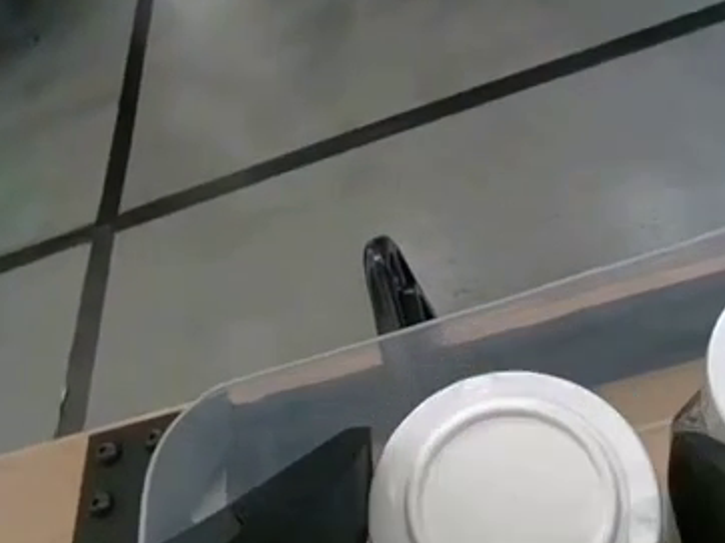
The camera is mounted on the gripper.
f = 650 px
Prompt: Measure the gap from the fingertips to the white lid at (513, 493). Give it in millimeters. Leave out the unit.
Response: 19

